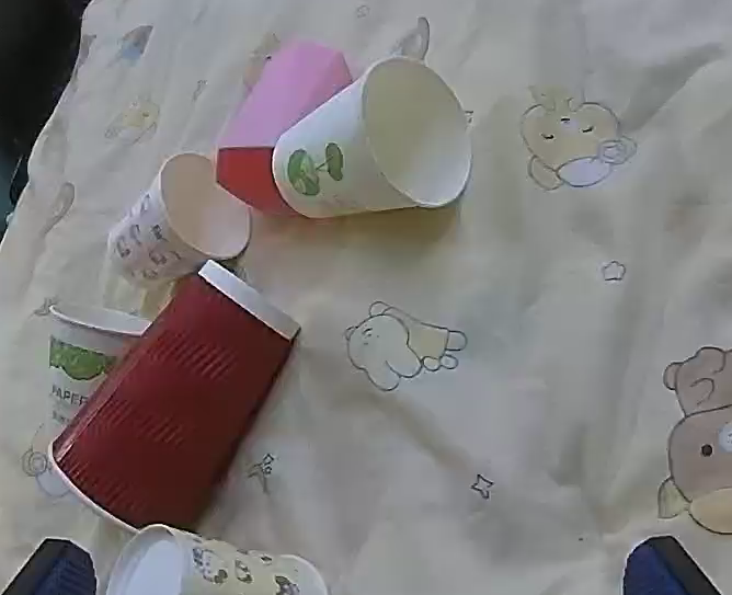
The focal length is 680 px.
Relative to the camera, the surface at <586, 578> sits at a depth of 0.212 metres.
The estimated depth of the surface at <161, 180> from the camera is 0.373 metres.
From the lens, the surface at <313, 14> is about 0.473 metres away.
Measured in 3D, the distance from the surface at <586, 578> to the surface at <161, 180> is 0.302 metres.
Between the surface at <653, 422> and the surface at <41, 377>, the nearer to the camera turns out to be the surface at <653, 422>.
distance from the surface at <41, 377> to the surface at <480, 31> is roughly 0.376 metres
The camera is separated from the surface at <57, 535> by 0.398 metres.
Between the surface at <653, 422> and the surface at <313, 14>, the distance is 0.384 metres.
